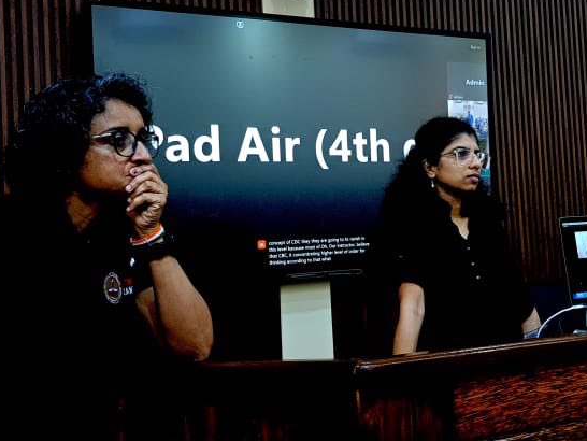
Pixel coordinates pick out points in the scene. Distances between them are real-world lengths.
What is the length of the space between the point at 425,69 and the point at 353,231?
706mm

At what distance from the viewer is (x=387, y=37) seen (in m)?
3.33

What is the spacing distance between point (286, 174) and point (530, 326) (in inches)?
38.7

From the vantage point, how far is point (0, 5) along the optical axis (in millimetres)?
2870

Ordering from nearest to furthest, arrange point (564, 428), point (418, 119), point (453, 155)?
point (564, 428), point (453, 155), point (418, 119)

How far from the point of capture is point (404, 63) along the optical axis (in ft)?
11.0

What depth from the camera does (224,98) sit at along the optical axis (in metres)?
3.04

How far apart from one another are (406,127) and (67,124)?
1.72 meters

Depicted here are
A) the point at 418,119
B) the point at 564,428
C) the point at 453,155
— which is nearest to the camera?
the point at 564,428

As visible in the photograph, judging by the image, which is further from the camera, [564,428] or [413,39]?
[413,39]

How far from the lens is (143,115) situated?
79.3 inches

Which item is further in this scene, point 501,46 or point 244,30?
point 501,46

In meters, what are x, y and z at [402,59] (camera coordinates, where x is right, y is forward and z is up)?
(0.42, 3.36, 0.61)

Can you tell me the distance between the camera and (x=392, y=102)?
3.32 meters

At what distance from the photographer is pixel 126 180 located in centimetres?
187

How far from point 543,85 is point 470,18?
0.47 m

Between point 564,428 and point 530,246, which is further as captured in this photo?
point 530,246

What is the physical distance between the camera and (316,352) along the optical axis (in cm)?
321

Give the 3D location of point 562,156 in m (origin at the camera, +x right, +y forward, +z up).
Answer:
(1.19, 3.83, 0.28)

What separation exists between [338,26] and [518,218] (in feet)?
3.72

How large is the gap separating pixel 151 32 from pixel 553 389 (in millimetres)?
2031

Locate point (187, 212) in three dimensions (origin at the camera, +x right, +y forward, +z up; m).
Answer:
(-0.34, 2.97, 0.03)

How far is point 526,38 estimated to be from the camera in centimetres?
380
